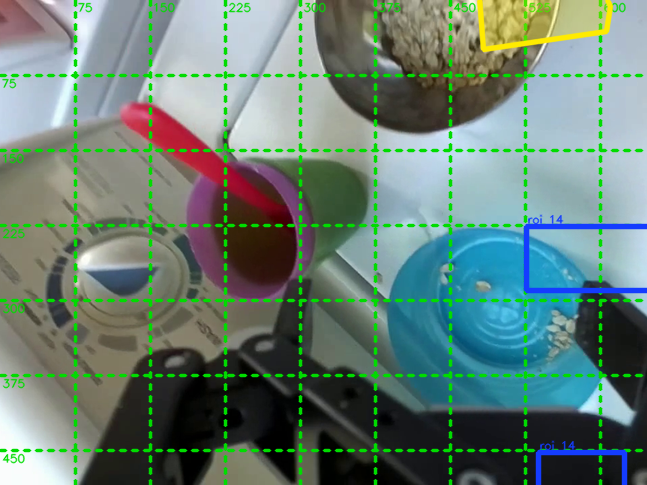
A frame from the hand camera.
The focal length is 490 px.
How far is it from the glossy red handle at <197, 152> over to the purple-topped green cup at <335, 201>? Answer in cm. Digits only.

8.8

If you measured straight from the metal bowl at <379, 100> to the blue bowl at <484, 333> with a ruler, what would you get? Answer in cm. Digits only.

16.3

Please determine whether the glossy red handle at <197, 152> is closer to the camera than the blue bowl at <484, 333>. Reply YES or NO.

YES

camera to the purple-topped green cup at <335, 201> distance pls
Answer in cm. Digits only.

29.5

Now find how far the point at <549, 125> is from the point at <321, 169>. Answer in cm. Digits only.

13.4

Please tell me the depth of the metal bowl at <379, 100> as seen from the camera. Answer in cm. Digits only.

27.1

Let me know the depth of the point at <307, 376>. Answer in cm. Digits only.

9.9

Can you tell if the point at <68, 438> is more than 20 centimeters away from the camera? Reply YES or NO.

YES

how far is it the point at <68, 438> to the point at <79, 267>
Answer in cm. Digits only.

9.3

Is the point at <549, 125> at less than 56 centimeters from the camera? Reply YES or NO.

YES

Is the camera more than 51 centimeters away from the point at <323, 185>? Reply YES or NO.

NO

